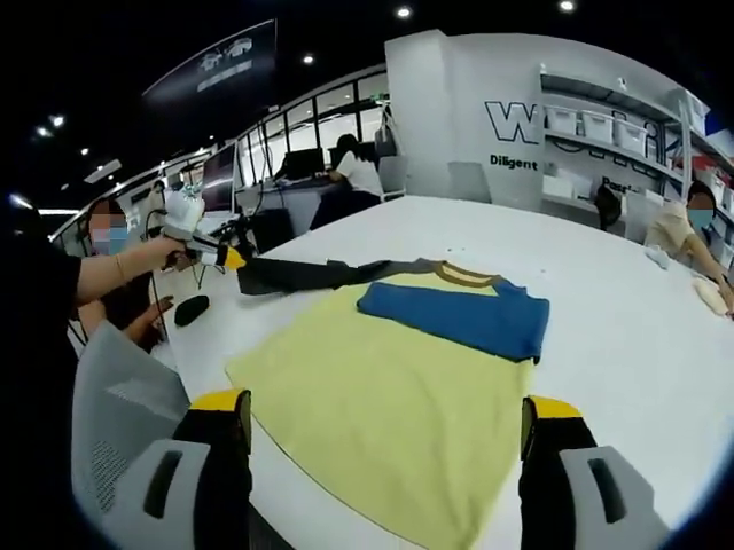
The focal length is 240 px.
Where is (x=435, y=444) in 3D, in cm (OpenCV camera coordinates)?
(5.2, 14.8, 18.9)

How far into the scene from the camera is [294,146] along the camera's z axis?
4.019 m

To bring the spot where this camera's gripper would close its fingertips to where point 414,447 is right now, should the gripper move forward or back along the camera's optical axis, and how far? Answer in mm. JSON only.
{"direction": "forward", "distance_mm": 61}

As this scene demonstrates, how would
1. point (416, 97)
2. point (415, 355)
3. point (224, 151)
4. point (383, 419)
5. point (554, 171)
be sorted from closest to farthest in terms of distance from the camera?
point (383, 419) < point (415, 355) < point (224, 151) < point (554, 171) < point (416, 97)

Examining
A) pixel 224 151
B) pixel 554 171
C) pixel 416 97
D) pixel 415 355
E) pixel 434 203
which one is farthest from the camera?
pixel 416 97

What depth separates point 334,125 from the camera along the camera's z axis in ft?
11.039

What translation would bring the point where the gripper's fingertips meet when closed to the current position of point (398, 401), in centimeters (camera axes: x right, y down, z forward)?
(0.8, 6.6, 10.9)

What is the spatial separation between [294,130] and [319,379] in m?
5.073

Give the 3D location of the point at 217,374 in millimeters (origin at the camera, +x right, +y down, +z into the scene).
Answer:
(-236, 126, 276)

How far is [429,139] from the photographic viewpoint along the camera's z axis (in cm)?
215.7

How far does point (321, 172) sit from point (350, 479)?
3052 millimetres

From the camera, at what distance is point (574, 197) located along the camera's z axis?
1394 mm

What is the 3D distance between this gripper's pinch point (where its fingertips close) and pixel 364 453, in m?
0.119

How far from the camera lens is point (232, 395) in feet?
0.280

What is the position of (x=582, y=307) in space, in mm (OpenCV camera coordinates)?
(362, 37, 321)

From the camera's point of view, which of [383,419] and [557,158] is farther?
[557,158]

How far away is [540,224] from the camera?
717mm

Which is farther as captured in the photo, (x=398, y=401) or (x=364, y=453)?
(x=398, y=401)

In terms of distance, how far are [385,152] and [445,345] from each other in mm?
2530

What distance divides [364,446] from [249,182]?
6.663 metres

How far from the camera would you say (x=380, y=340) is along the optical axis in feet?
1.044

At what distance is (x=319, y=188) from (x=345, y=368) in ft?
6.714

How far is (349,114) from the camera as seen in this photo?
3116 mm

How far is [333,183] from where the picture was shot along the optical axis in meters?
2.011

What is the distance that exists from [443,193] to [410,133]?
756mm

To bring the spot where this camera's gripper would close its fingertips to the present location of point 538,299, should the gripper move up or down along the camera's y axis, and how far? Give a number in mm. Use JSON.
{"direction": "up", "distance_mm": 35}

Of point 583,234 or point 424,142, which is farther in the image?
point 424,142
